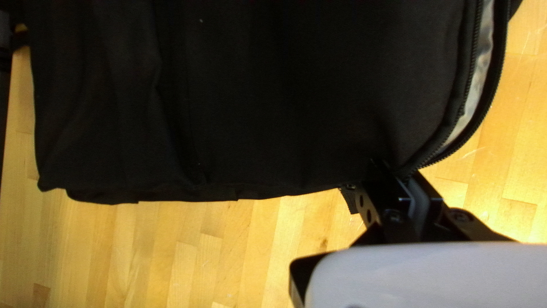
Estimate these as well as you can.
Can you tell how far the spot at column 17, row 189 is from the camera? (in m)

0.401 m

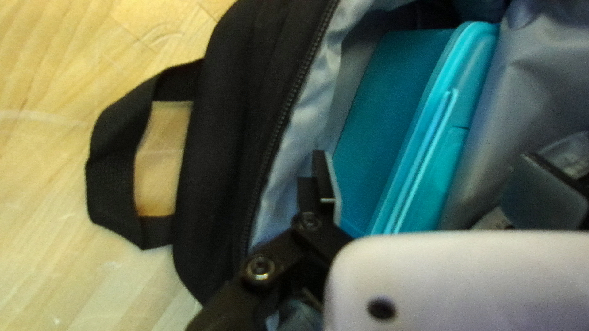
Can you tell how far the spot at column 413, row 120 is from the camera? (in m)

0.196 m

